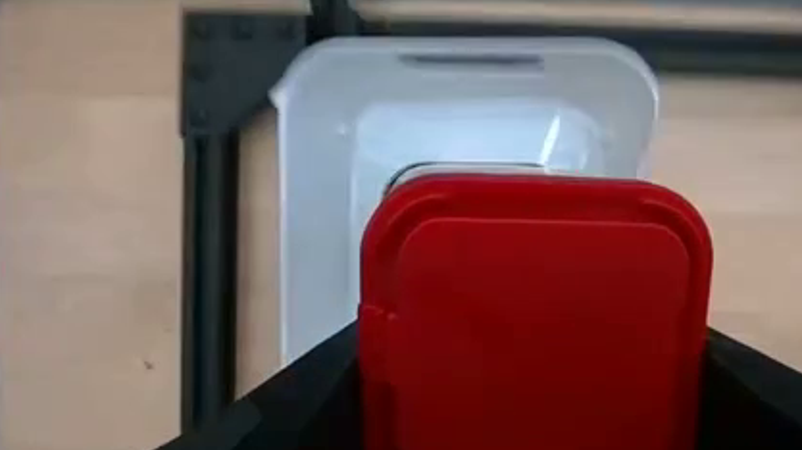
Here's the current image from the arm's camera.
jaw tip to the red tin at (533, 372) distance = 0.02 m.
